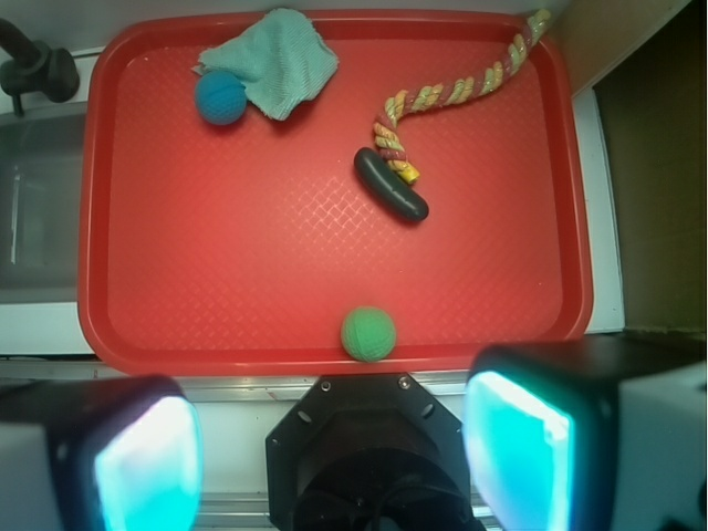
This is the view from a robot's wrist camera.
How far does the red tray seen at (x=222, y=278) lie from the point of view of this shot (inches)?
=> Roughly 11.3 inches
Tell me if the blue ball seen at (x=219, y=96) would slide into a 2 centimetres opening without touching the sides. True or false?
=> False
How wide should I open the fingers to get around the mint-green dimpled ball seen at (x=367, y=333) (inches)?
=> Roughly 1.5 inches
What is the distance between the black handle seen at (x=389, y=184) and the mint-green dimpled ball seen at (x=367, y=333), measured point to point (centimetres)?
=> Roughly 11.2 centimetres
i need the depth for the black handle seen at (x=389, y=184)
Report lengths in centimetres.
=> Roughly 27.5 centimetres
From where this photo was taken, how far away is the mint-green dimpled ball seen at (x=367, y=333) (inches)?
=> Roughly 9.9 inches
